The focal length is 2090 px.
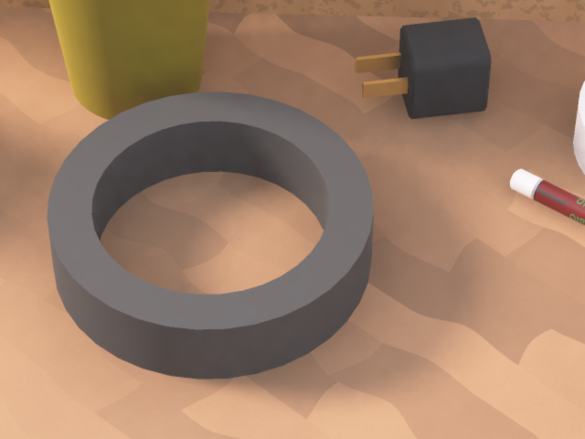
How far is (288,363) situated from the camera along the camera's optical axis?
0.655 meters

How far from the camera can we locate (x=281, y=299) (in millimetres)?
642

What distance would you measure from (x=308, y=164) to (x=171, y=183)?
52mm

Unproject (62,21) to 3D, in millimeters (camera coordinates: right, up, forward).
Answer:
(-77, 66, 701)

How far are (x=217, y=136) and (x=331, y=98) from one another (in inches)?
2.19

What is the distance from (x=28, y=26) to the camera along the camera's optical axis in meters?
0.763

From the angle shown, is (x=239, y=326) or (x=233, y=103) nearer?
(x=239, y=326)

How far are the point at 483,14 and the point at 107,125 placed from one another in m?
0.155

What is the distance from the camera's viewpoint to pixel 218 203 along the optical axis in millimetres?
702

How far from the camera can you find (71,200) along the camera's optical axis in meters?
0.670

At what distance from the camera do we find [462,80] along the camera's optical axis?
0.716 meters

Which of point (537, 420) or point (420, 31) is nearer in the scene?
point (537, 420)

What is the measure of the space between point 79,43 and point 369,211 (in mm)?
117

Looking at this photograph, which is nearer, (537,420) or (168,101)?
(537,420)

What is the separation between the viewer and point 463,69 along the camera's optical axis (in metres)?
0.712

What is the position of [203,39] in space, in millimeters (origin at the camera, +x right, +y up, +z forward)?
(-31, 62, 721)

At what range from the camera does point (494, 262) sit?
68.4 centimetres
